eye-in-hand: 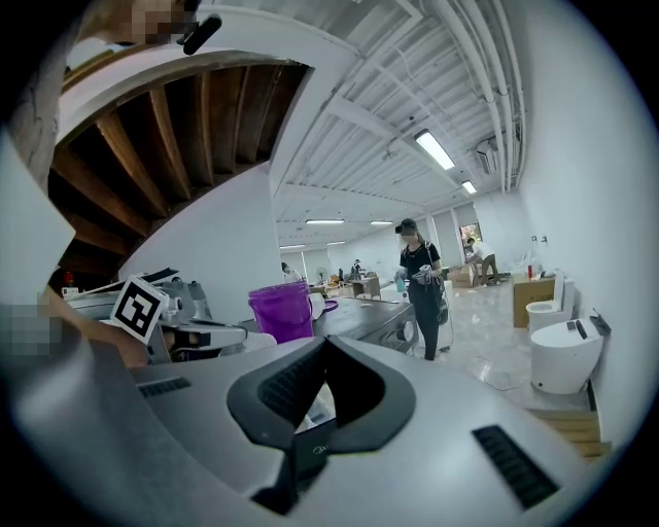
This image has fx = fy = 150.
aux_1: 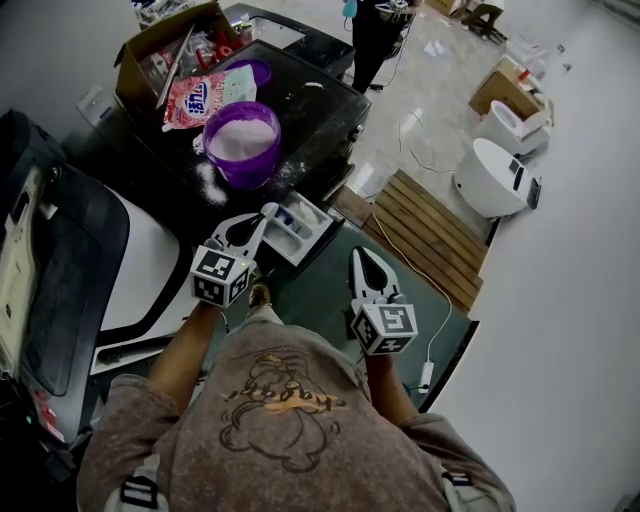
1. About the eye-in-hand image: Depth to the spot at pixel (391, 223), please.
4.71 meters
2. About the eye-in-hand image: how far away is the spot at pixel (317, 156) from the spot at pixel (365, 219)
2.88 meters
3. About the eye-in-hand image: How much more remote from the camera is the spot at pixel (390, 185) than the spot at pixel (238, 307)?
1.74 meters
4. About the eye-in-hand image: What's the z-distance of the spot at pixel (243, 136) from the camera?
1.13 meters
